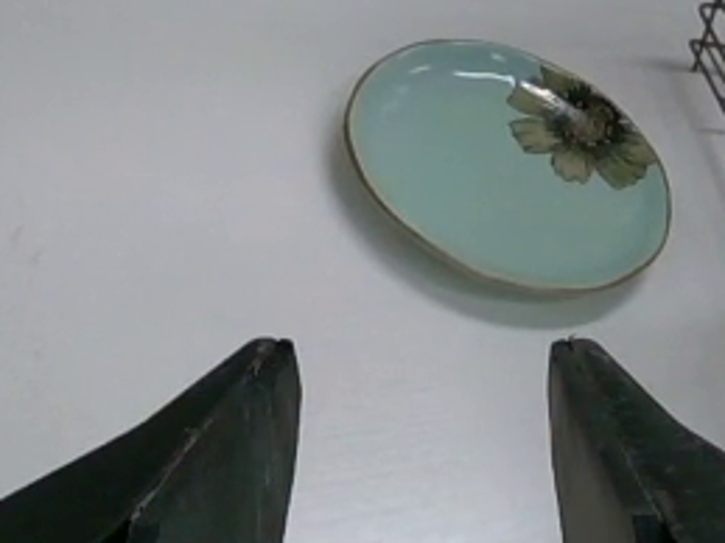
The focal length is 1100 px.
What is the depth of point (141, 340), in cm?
49.4
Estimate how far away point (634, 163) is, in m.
0.674
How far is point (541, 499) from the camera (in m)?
0.506
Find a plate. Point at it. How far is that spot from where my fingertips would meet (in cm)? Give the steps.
Where the fingertips would meet: pixel (418, 356), depth ≈ 14.9 cm
Plate: pixel (505, 163), depth ≈ 64.8 cm
Forward = object depth - fingertip depth = 64.8 - 14.9 = 49.9 cm
Right of the fingertips ≈ 3.2 cm
Down from the fingertips ≈ -6.0 cm
Straight-line distance = √(forward² + right² + down²) = √(49.9² + 3.2² + (-6.0)²) = 50.4 cm
